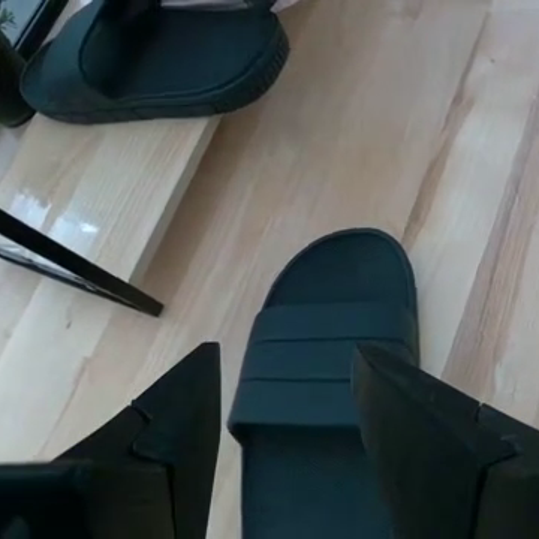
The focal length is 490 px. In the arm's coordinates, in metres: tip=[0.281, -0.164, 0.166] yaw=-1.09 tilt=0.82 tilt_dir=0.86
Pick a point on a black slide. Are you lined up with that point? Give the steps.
Black slide: pixel (144, 60)
Going straight down, the gripper lands at: (383, 427)
Error right in the image ≈ -0.138 m
Error up in the image ≈ 0.264 m
Image right, in the arm's axes = (cos(yaw), sin(yaw)) = (cos(-1.09), sin(-1.09)) = (0.462, -0.887)
Image up, in the arm's axes = (-sin(yaw), cos(yaw)) = (0.887, 0.462)
Move = error right × image right + error up × image up = -0.138 × (0.462, -0.887) + 0.264 × (0.887, 0.462) = (0.170, 0.244) m
Goal = tip + move = (0.281, -0.164) + (0.170, 0.244) = (0.451, 0.080) m
Distance to move = √(0.170² + 0.244²) = 0.297 m
Lined up (within 0.02 m)? 0.297 ≥ 0.02, so no
